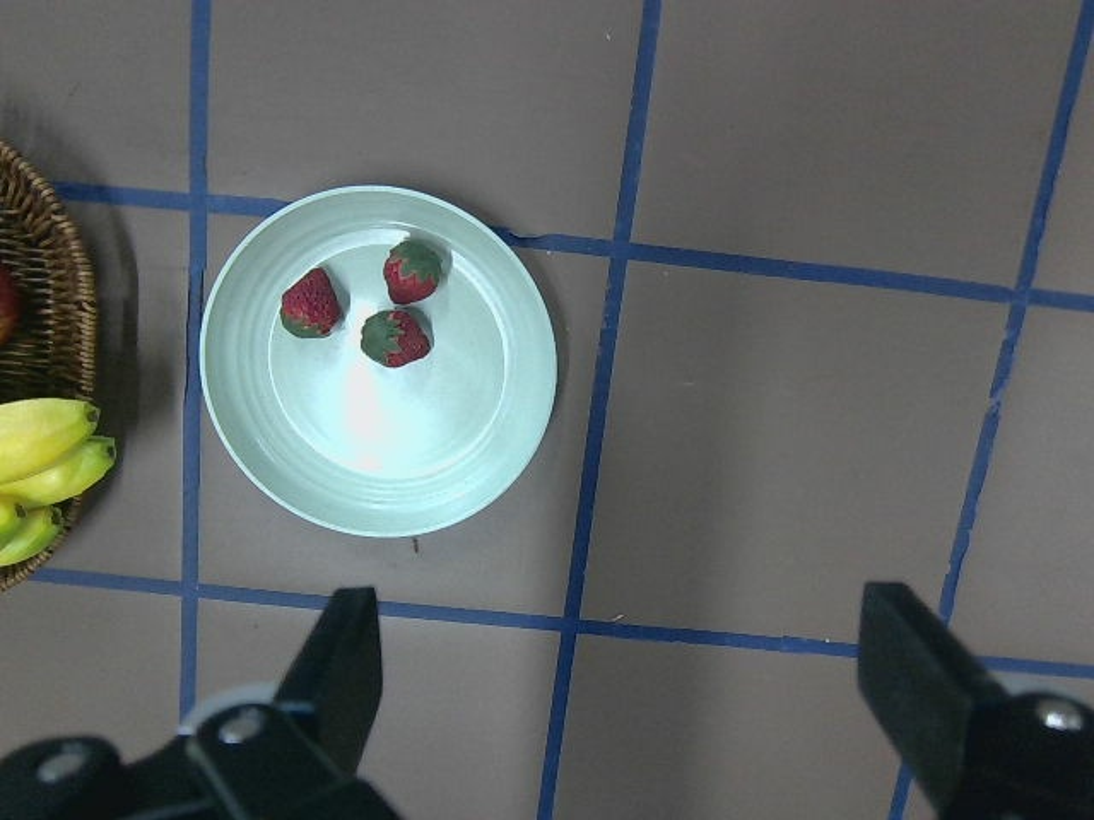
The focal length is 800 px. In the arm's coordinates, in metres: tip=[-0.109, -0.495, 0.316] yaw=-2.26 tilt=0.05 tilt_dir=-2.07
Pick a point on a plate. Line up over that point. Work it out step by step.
Plate: pixel (443, 472)
Going straight down, the gripper lands at: (566, 367)
Gap right in the image: about -0.075 m
Gap up in the image: about -0.060 m
Image right, in the arm's axes = (cos(yaw), sin(yaw)) = (cos(-2.26), sin(-2.26)) = (-0.636, -0.772)
Image up, in the arm's axes = (-sin(yaw), cos(yaw)) = (0.772, -0.636)
Move = gap right * image right + gap up * image up = -0.075 * (-0.636, -0.772) + (-0.060) * (0.772, -0.636) = (0.001, 0.096) m
Target = tip + move = (-0.109, -0.495) + (0.001, 0.096) = (-0.108, -0.399) m
Length of the move = sqrt(0.001^2 + 0.096^2) = 0.096 m
Already lined up (within 0.02 m)? 0.096 >= 0.02, so no
